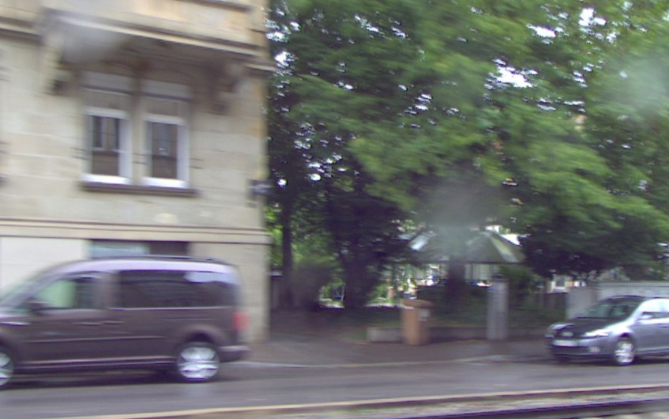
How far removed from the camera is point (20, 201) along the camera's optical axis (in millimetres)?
14779

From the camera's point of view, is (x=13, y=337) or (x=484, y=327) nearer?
(x=13, y=337)

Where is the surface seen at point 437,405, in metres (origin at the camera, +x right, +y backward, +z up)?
(1.20, -8.86, -2.17)

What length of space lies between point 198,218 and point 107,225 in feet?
6.65

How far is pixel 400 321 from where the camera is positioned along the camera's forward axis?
19.1 metres

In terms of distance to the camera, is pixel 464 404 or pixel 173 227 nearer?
pixel 464 404

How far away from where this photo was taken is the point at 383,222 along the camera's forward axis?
19.8m

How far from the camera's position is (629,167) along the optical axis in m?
17.0

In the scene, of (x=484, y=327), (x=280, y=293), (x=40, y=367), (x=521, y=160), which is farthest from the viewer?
(x=280, y=293)

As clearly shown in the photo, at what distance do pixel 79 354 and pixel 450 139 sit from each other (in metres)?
7.87

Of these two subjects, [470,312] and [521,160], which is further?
[470,312]

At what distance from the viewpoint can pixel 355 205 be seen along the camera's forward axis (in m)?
23.7

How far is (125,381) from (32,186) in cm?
567

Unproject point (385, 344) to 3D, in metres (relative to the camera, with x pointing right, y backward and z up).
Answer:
(1.15, -17.67, -2.98)

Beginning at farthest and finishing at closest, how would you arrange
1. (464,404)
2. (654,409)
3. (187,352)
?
(187,352) > (654,409) > (464,404)

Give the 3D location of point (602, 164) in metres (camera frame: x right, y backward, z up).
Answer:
(5.41, -16.14, 0.83)

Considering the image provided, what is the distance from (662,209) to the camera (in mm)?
18066

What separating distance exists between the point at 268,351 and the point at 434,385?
17.9 ft

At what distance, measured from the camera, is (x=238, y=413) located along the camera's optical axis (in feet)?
25.0

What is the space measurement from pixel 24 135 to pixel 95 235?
2.26m

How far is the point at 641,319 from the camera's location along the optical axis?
1724 cm

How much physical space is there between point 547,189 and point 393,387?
7.16 m

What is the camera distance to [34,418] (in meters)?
6.61
